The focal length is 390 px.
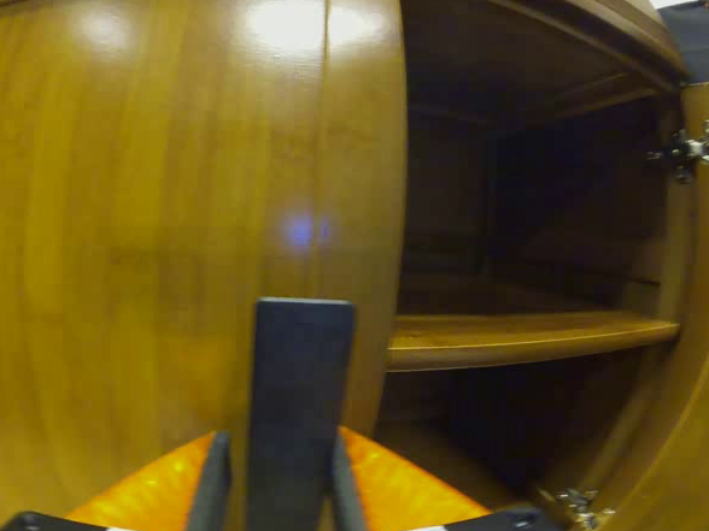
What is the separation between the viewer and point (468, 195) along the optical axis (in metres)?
0.545

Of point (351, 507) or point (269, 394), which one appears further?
point (269, 394)

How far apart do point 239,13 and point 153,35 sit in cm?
3.9

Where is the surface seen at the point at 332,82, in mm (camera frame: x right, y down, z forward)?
(-6, -85, 143)

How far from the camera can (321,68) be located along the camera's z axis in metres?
0.143

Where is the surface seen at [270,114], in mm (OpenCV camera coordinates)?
(-31, -68, 140)

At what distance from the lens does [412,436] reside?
51.0 centimetres

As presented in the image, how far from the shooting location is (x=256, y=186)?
5.62 inches

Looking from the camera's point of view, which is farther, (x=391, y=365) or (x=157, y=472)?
(x=391, y=365)

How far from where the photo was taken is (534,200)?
0.456 meters

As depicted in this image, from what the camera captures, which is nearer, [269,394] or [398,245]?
[269,394]

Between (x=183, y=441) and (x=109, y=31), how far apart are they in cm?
21.6

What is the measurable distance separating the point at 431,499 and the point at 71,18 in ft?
0.813

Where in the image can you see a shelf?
[527,336]

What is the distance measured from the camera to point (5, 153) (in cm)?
10.5

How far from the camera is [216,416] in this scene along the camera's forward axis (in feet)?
0.500

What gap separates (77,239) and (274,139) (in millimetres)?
92

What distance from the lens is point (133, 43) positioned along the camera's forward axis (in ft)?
0.379
